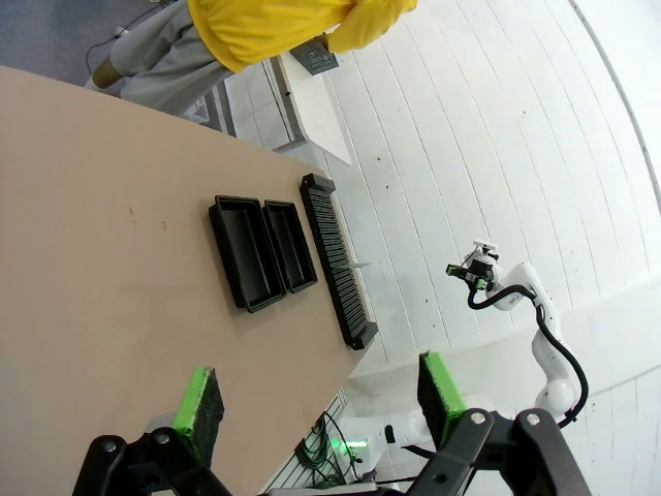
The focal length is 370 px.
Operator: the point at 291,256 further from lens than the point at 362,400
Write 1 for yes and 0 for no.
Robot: 0
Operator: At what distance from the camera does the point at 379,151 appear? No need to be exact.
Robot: ~2.1 metres
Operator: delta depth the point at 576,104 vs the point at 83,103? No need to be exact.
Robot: ~1.3 metres
